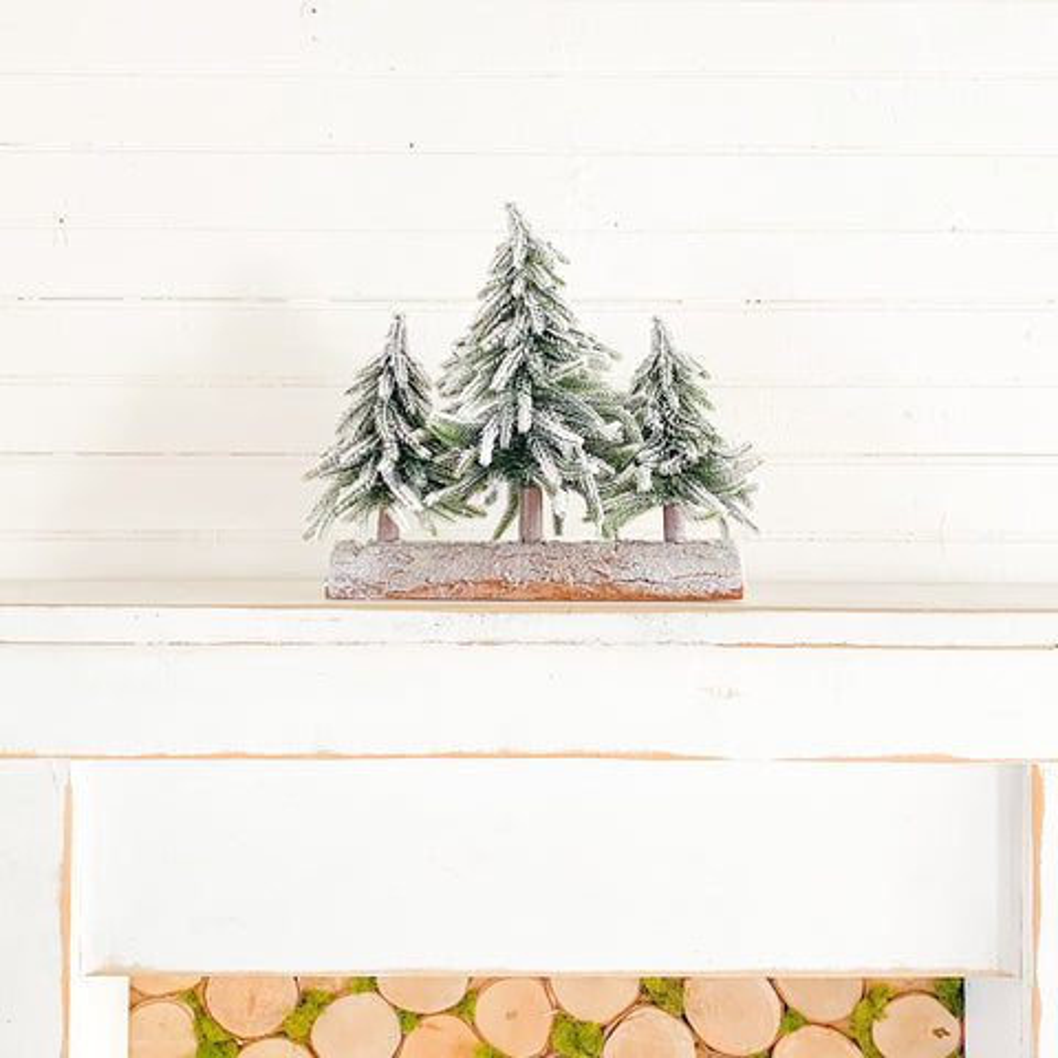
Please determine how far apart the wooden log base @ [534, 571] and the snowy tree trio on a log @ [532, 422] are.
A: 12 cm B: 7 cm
A
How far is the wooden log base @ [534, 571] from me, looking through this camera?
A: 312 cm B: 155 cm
B
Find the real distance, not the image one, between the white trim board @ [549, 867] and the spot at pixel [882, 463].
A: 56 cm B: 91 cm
A
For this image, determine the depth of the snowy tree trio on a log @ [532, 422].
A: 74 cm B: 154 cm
B
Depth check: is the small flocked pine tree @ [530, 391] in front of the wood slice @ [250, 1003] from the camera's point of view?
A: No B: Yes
B
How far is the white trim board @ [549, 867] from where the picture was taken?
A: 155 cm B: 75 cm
A
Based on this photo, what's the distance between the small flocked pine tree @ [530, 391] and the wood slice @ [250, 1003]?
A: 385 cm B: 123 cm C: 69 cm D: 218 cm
C
